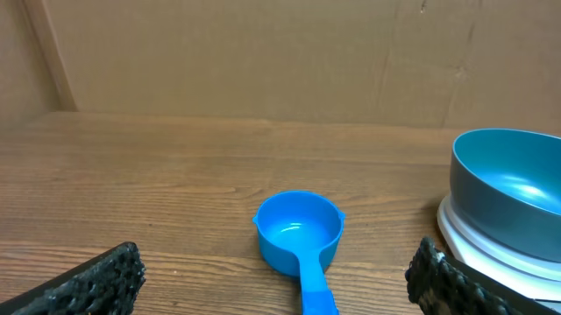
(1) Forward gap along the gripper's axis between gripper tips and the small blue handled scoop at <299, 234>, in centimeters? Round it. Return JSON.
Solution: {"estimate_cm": 18}
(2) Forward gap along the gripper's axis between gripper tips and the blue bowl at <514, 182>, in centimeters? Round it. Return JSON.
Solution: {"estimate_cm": 23}
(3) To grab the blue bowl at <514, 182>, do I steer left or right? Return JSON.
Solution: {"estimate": "right"}
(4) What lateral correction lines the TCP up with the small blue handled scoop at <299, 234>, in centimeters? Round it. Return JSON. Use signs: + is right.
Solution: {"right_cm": 2}
